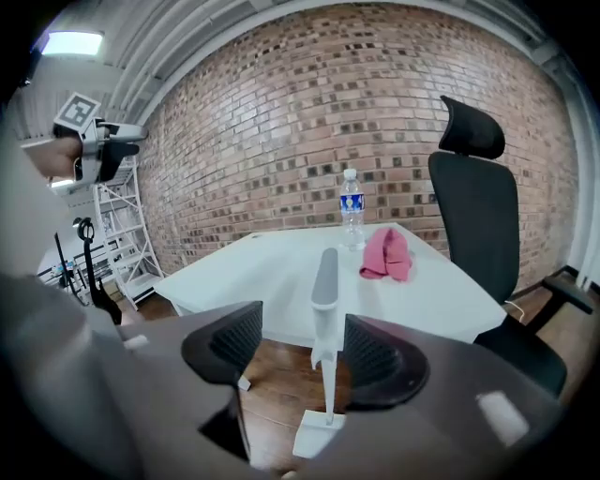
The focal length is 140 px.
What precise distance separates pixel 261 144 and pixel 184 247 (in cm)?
116.7

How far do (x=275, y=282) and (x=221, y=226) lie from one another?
0.796 metres

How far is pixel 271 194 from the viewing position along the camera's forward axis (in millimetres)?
737

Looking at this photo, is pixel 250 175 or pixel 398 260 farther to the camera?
pixel 250 175

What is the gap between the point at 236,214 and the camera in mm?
836

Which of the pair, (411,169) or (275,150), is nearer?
(411,169)

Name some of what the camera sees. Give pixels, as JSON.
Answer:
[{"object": "brown wooden floor", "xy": [273, 367]}, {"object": "dustpan", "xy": [322, 342]}]

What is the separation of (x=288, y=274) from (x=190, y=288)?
0.260 metres

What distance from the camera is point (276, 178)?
70.3 centimetres

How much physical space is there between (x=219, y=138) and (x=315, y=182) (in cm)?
68.7

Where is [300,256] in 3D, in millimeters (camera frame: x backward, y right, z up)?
(-411, -1, -60)

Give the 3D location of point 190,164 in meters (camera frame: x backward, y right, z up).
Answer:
(-0.833, -0.824, 0.537)

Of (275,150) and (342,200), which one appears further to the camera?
(275,150)

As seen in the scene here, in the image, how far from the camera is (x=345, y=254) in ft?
1.239

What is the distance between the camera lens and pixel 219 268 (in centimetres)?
39.8

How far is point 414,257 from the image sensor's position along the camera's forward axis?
28.9 centimetres

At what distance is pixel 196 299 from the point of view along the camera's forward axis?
10.02 inches

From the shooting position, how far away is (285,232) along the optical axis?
731mm
